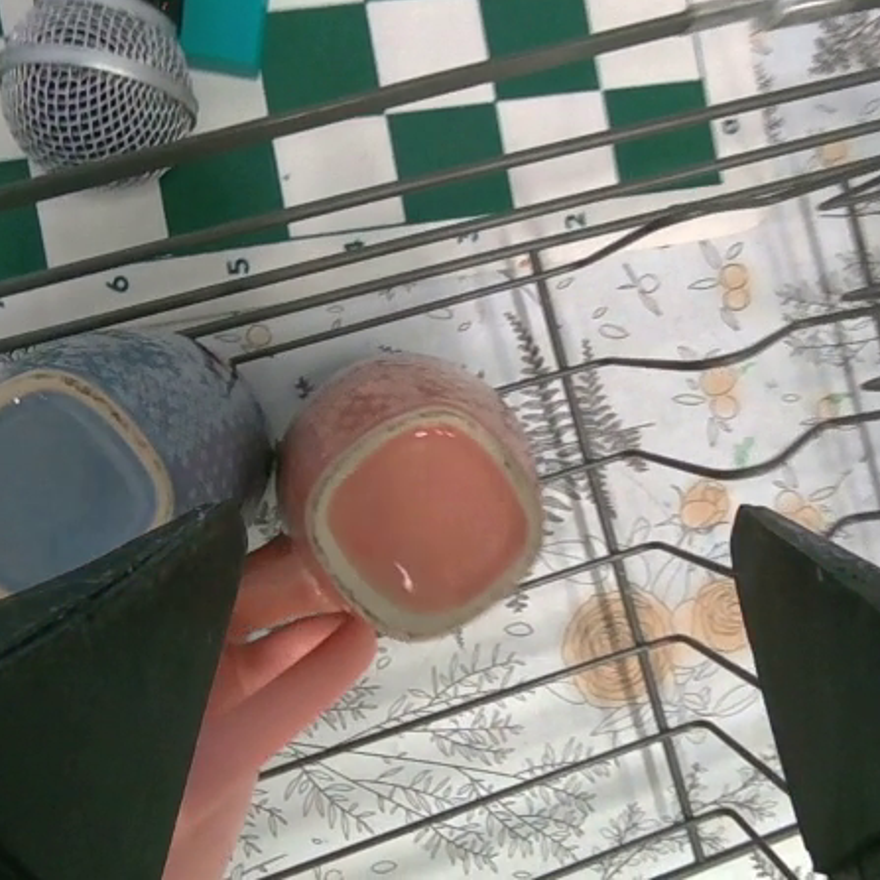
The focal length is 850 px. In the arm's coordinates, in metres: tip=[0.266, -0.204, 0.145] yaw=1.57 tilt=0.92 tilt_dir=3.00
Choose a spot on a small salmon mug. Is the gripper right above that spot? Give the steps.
Small salmon mug: pixel (410, 485)
Where the gripper would land: (464, 514)
Offset right in the image ≈ -0.011 m
Offset up in the image ≈ 0.006 m
Image right, in the arm's axes = (cos(yaw), sin(yaw)) = (cos(1.57), sin(1.57)) = (0.001, 1.000)
Image up, in the arm's axes = (-sin(yaw), cos(yaw)) = (-1.000, 0.001)
Move = offset right × image right + offset up × image up = -0.011 × (0.001, 1.000) + 0.006 × (-1.000, 0.001) = (-0.006, -0.011) m
Target = tip + move = (0.266, -0.204) + (-0.006, -0.011) = (0.260, -0.215) m
Length of the move = √((-0.006)² + (-0.011)²) = 0.013 m
Lined up (within 0.02 m)? 0.013 < 0.02, so yes
